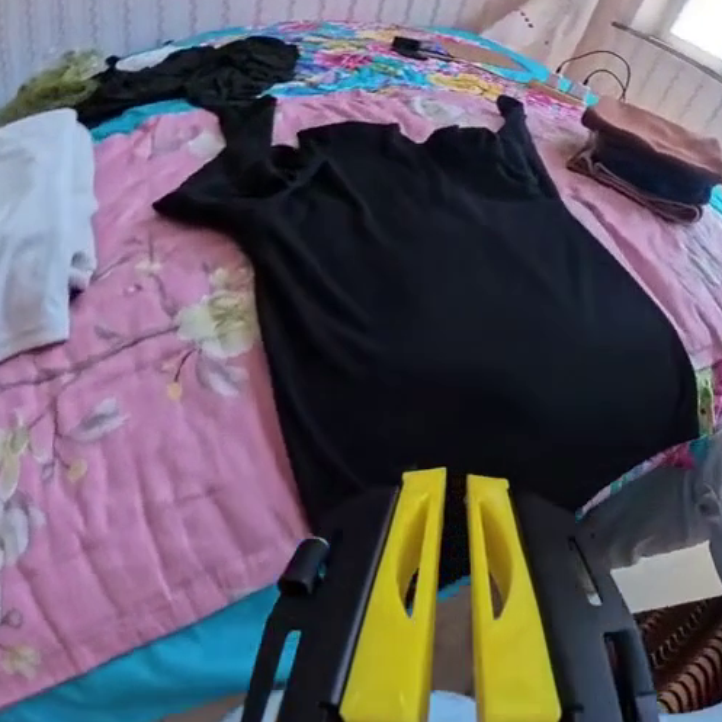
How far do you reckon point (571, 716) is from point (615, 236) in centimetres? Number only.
68.1

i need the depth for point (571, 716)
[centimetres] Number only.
4.1

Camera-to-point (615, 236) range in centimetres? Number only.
55.9

